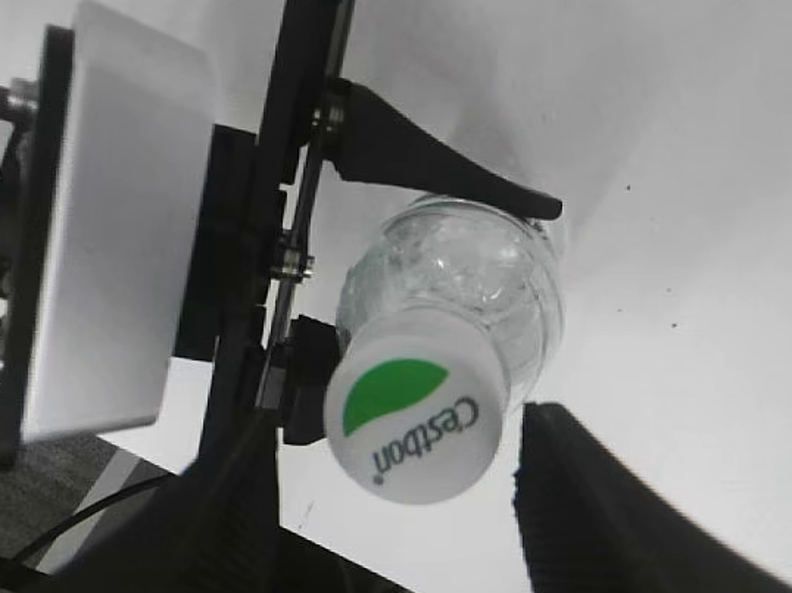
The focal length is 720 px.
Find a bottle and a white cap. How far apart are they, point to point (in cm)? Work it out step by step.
Bottle: at (451, 320), depth ≈ 12.7 cm
White cap: at (418, 390), depth ≈ 11.9 cm
Gap in the image plane ≈ 1.3 cm
Depth gap = 12.7 - 11.9 = 0.8 cm
Distance = sqrt(gap in the image plane^2 + depth gap^2) = sqrt(1.3^2 + 0.8^2) = 1.5 cm
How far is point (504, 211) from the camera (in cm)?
20.0
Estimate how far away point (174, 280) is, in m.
0.12
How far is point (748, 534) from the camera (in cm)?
30.1
